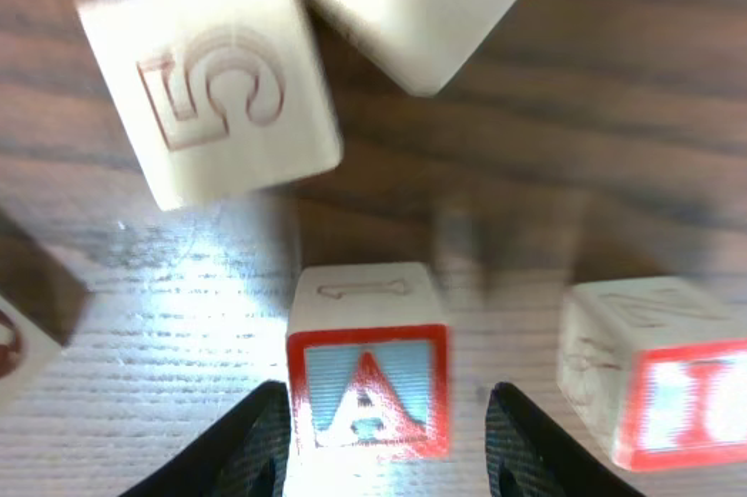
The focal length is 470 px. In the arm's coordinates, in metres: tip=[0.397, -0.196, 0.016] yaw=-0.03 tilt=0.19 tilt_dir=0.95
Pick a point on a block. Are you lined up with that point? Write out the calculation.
Block: at (201, 46)
Going straight down, the gripper lands at: (379, 405)
Offset right in the picture ≈ -0.026 m
Offset up in the picture ≈ 0.067 m
Picture right, in the arm's axes = (cos(yaw), sin(yaw)) = (cos(-0.03), sin(-0.03)) = (1.000, -0.030)
Picture up, in the arm's axes = (-sin(yaw), cos(yaw)) = (0.030, 1.000)
Move = offset right × picture right + offset up × picture up = -0.026 × (1.000, -0.030) + 0.067 × (0.030, 1.000) = (-0.024, 0.068) m
Target = tip + move = (0.397, -0.196) + (-0.024, 0.068) = (0.373, -0.128) m
Distance to move = √((-0.024)² + 0.068²) = 0.072 m
Lined up (within 0.02 m)? 0.072 ≥ 0.02, so no
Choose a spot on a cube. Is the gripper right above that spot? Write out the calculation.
Cube: at (367, 348)
Going straight down, the gripper lands at: (379, 405)
Offset right in the picture ≈ -0.004 m
Offset up in the picture ≈ 0.018 m
Picture right, in the arm's axes = (cos(yaw), sin(yaw)) = (cos(-0.03), sin(-0.03)) = (1.000, -0.030)
Picture up, in the arm's axes = (-sin(yaw), cos(yaw)) = (0.030, 1.000)
Move = offset right × picture right + offset up × picture up = -0.004 × (1.000, -0.030) + 0.018 × (0.030, 1.000) = (-0.003, 0.018) m
Target = tip + move = (0.397, -0.196) + (-0.003, 0.018) = (0.394, -0.178) m
Distance to move = √((-0.003)² + 0.018²) = 0.018 m
Lined up (within 0.02 m)? 0.018 < 0.02, so yes
